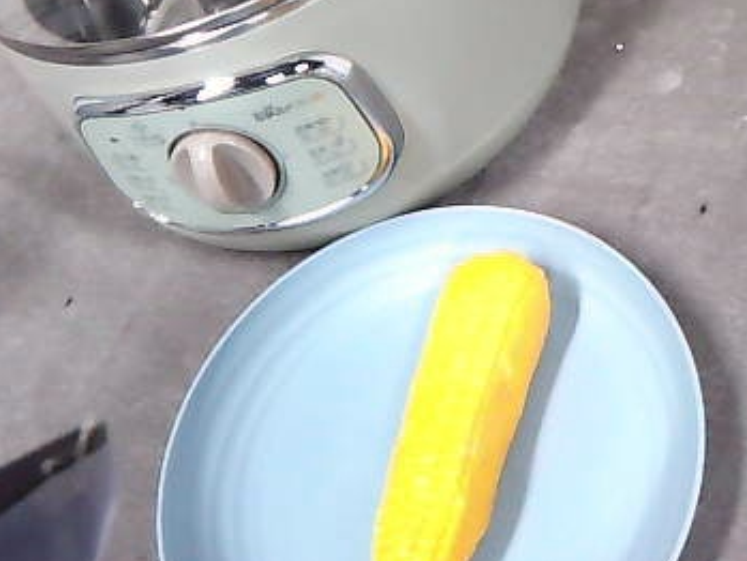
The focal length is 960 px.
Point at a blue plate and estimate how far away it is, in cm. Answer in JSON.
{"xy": [283, 431], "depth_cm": 37.9}
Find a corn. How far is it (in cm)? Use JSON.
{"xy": [489, 324], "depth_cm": 34.0}
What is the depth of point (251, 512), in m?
0.361
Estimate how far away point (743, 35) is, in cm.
42.8
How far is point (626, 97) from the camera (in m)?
0.429
